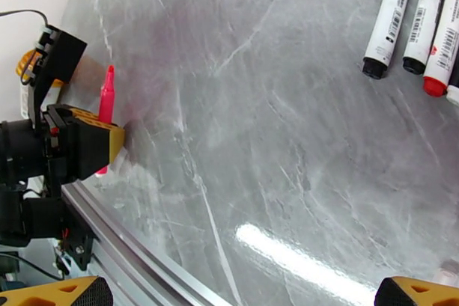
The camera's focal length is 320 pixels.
Question: Slicing the image top to bottom at a point between the red cap located at [434, 87] and the pink pen located at [107, 93], would the pink pen located at [107, 93] be in the right or left half?
a. right
b. left
Answer: b.

Question: If a tool sweeps the pink pen located at [107, 93] rightward in the camera image, does the pink pen located at [107, 93] get closer to the red cap located at [434, 87]?
a. no
b. yes
Answer: b.

Question: Suppose a radar at the camera lens pinged once. Would the echo off the pink pen located at [107, 93] arrive before the echo off the red cap located at [434, 87]?
a. yes
b. no
Answer: b.

